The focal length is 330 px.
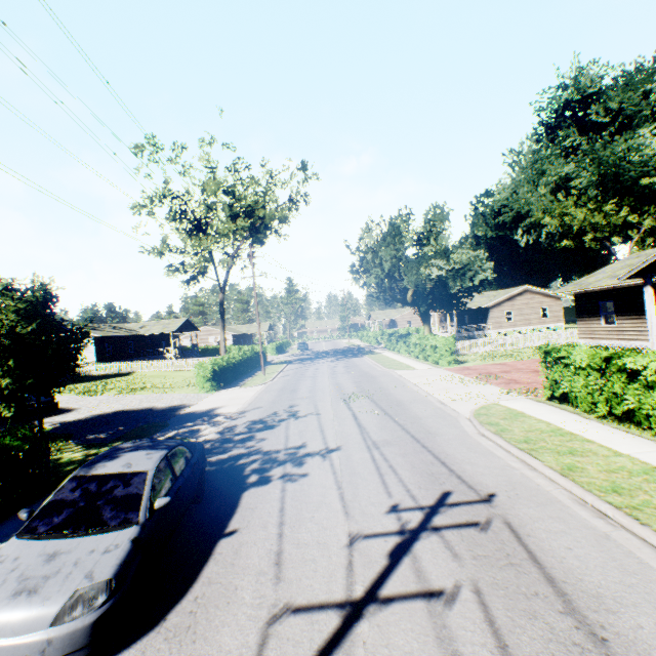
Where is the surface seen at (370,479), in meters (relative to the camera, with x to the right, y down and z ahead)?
(1.00, 3.56, 7.72)

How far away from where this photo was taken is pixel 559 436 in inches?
348

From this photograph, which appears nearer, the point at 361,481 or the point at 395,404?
the point at 361,481

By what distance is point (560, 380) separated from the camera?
12672 mm

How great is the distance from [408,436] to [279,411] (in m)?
6.94

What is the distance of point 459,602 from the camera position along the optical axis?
13.7 ft

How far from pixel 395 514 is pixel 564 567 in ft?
8.59

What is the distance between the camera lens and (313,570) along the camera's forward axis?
4980 millimetres

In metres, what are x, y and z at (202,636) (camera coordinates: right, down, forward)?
(-1.56, 3.82, 4.07)

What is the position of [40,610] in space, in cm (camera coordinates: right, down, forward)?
(-322, 316, 367)

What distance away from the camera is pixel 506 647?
140 inches

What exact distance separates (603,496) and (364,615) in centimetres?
489

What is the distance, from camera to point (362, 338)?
66.5 meters

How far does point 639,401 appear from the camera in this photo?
8875mm

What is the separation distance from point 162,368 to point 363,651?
3778 cm

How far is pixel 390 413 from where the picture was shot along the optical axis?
13.0m

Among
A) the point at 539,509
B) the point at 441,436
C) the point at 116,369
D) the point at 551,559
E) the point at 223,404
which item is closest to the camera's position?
the point at 551,559

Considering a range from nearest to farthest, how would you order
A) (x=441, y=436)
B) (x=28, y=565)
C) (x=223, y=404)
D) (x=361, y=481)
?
(x=28, y=565), (x=361, y=481), (x=441, y=436), (x=223, y=404)

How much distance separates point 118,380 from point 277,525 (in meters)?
28.9

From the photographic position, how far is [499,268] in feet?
222

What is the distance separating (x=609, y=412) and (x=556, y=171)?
56.4 m

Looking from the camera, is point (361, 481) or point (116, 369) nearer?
point (361, 481)

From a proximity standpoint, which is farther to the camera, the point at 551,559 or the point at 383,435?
the point at 383,435
